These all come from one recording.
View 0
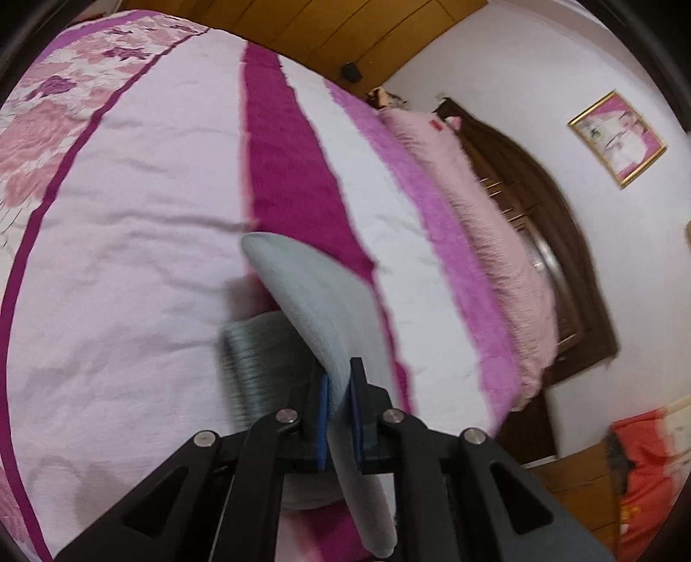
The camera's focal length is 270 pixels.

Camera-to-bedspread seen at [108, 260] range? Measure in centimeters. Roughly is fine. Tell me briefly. Estimated at 15 cm.
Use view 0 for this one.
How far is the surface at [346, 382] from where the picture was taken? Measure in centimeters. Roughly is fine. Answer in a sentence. I'd estimate 10 cm.
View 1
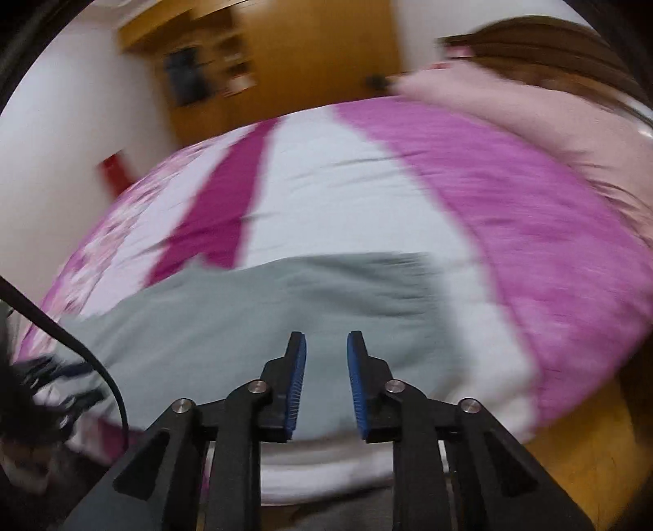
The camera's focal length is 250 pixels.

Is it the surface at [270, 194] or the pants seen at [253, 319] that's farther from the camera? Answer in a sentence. My answer is the surface at [270, 194].
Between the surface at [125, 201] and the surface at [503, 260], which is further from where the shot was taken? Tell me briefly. The surface at [125, 201].
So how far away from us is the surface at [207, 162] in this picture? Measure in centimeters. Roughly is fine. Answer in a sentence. It's 77 cm away.
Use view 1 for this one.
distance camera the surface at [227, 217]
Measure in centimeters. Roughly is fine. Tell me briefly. 41 cm from the camera.
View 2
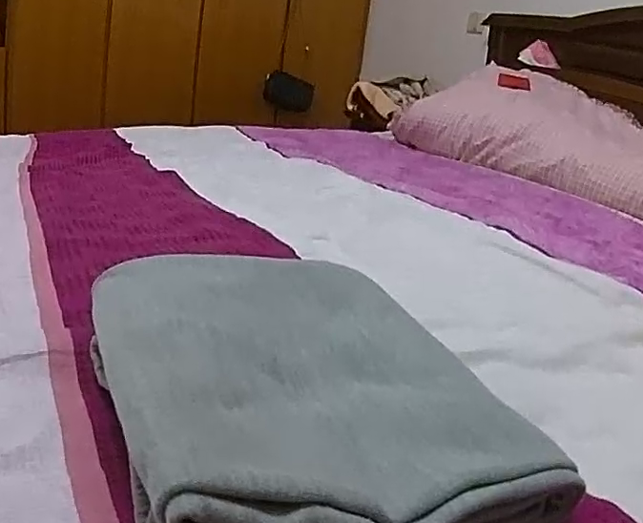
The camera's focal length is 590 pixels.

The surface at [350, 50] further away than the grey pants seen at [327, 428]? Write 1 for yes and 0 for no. 1
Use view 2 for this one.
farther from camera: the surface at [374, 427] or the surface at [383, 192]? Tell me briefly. The surface at [383, 192].
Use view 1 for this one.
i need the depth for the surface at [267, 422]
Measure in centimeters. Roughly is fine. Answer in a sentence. It's roughly 7 cm from the lens.
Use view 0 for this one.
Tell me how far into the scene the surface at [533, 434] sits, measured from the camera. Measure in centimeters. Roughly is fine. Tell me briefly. About 91 cm from the camera.
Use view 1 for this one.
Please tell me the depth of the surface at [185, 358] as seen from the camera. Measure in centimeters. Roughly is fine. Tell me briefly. Close to 21 cm.
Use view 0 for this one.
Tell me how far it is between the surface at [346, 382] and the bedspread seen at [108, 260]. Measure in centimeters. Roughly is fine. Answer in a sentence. My estimate is 19 cm.
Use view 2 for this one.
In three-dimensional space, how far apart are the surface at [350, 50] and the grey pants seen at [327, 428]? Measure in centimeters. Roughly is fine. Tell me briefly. Roughly 287 cm in a straight line.
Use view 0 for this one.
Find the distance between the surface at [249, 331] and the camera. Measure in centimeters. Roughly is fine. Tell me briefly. Somewhere near 17 cm.
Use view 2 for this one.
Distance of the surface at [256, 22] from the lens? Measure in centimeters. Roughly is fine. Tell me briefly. 256 cm or so.
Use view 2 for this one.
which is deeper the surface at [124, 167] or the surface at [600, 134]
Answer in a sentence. The surface at [600, 134] is deeper.
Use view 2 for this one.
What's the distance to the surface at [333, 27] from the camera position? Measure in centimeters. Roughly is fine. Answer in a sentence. The surface at [333, 27] sits about 274 cm away.
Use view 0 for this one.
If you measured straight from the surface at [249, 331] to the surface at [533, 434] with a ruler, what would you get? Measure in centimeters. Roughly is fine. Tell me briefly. ~145 cm
